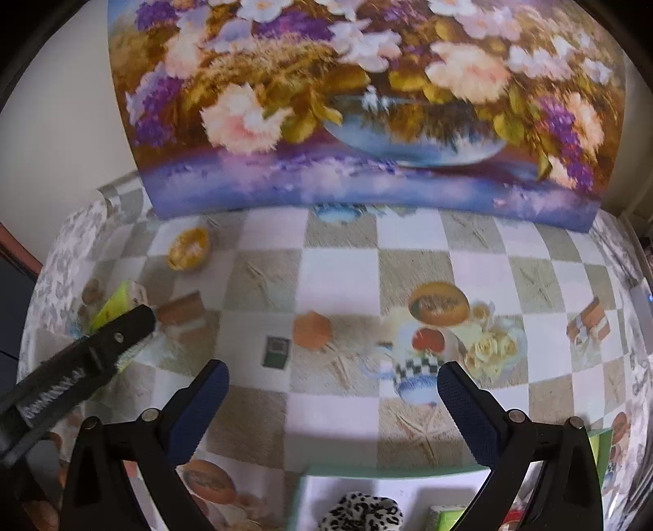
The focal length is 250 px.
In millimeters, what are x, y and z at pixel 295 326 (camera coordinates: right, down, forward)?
(-28, 30, 191)

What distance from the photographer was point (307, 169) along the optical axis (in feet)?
0.697

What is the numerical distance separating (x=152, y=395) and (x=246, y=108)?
0.270 meters

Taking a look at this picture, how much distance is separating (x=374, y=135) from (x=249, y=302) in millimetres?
178

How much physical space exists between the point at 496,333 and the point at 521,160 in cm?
17.0

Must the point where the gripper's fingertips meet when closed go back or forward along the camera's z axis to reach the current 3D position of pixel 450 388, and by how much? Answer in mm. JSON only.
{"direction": "back", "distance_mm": 39}

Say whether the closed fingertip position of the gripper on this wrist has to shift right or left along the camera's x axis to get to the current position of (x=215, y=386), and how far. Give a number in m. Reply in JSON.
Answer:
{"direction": "left", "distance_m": 0.048}

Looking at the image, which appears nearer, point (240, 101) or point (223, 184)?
point (240, 101)

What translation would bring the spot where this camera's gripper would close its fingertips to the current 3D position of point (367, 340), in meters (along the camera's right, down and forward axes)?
(0.026, 0.003, 0.053)

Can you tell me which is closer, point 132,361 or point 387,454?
point 387,454

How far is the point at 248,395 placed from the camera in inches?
6.74

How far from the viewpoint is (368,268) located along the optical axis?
0.207 meters

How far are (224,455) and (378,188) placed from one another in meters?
0.267

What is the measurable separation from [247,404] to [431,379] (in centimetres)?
13.8

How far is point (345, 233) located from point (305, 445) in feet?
0.590

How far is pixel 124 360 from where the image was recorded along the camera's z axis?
0.116m

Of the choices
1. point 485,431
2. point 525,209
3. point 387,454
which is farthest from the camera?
point 525,209

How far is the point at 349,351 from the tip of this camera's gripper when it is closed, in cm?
5.3

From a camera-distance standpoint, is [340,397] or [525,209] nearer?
[340,397]

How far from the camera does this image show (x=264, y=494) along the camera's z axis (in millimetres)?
136

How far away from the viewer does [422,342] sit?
0.581 feet

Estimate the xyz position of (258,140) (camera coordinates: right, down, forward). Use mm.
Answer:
(-65, -133, 191)

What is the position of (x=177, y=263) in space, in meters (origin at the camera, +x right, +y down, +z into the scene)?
(-0.150, -0.024, 0.211)

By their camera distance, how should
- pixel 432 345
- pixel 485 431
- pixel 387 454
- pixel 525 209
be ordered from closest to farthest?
1. pixel 485 431
2. pixel 387 454
3. pixel 432 345
4. pixel 525 209

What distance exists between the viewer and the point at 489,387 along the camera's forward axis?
0.509ft

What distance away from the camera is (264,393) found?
171mm

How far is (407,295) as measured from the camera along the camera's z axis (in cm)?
19.4
